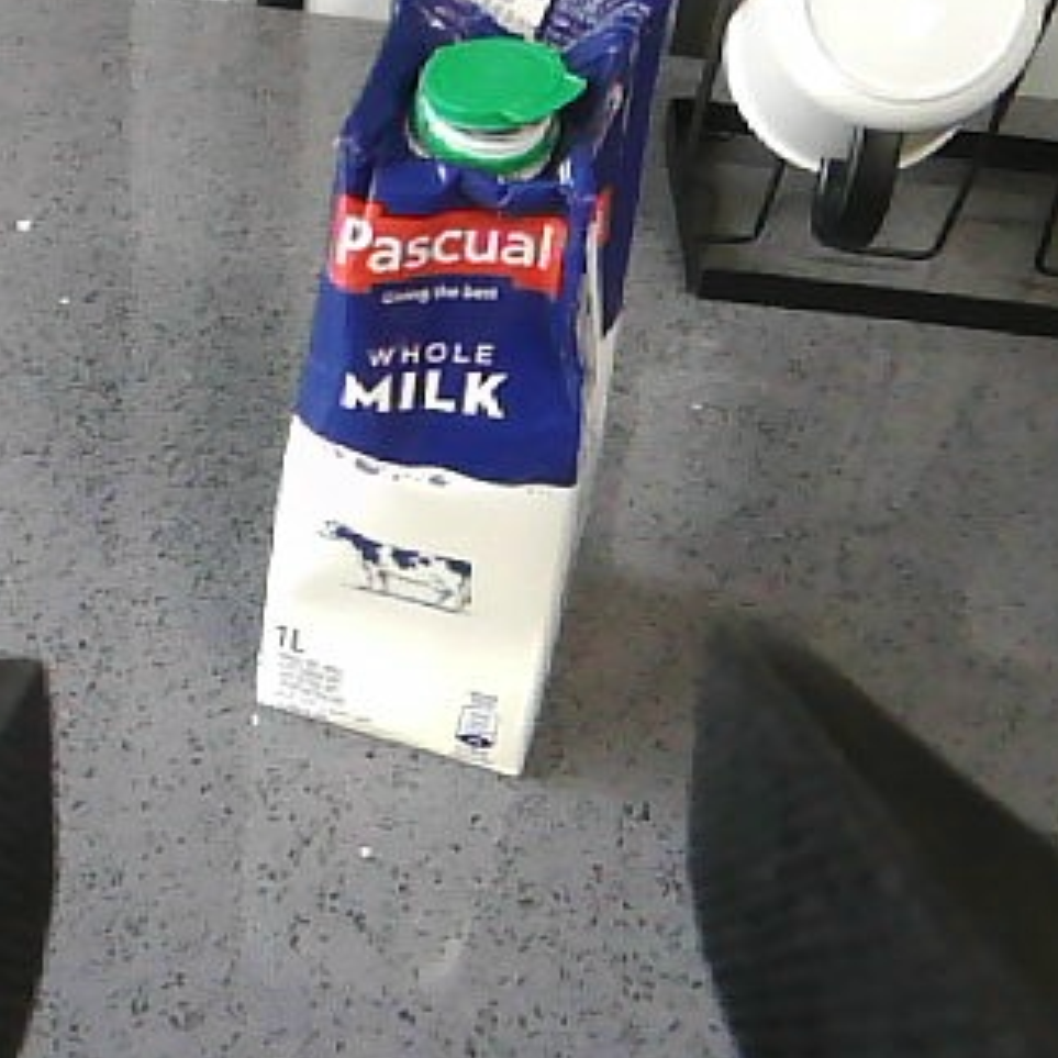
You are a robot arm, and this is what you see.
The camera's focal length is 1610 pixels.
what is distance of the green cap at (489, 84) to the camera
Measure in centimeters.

It's about 34 cm away.

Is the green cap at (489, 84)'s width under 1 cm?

nope

